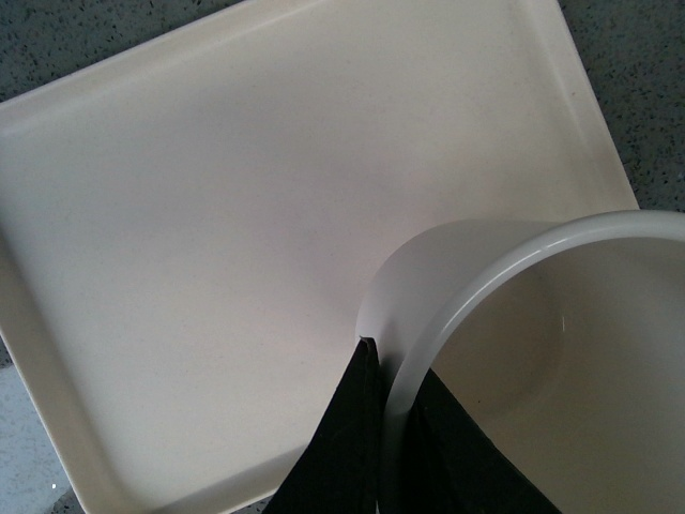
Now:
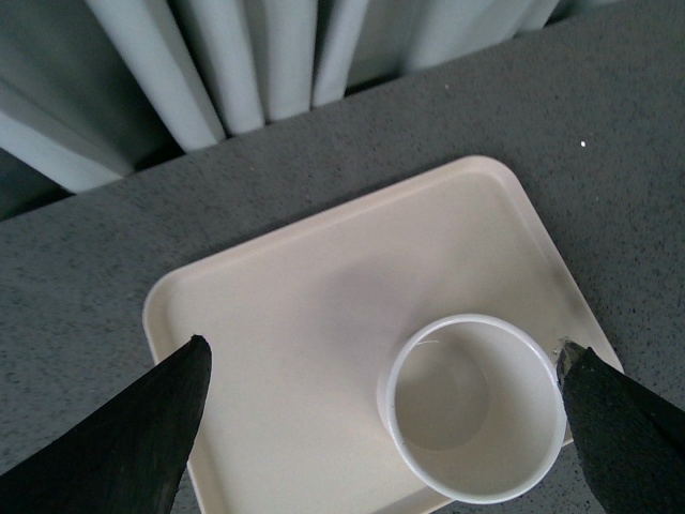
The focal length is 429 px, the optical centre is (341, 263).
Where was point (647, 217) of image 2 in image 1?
out of view
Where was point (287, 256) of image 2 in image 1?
[152, 69]
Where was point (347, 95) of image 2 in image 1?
out of view
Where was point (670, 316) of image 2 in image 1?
out of view
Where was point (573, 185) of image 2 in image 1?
out of view
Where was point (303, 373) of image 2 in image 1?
[186, 252]
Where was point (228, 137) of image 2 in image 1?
out of view
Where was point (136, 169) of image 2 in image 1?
out of view
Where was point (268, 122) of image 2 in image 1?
out of view
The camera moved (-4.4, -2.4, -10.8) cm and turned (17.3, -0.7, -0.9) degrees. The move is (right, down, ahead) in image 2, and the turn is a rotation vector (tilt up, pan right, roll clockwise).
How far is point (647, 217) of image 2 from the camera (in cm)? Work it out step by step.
Same point in image 1: out of view, so can't triangulate
Depth ≈ 34.6 cm
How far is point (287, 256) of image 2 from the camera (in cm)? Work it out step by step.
Same point in image 1: (152, 69)
Lens distortion: small
Corrected for the turn = (152, 69) rotated by (-17.3, 0.7, 0.9) degrees = (175, 208)
Parallax in x = 175 - 287 = -112 px
Pixels from centre = 175 - 341 = -166 px
Depth = (focal length · move right - pixels from centre · move ahead) / parallax = (429 · (-4.4) - (-166) · (-10.8)) / (-112) = (-1887.6 - 1792.8) / (-112) = -3680.4 / (-112) = 32.9 cm
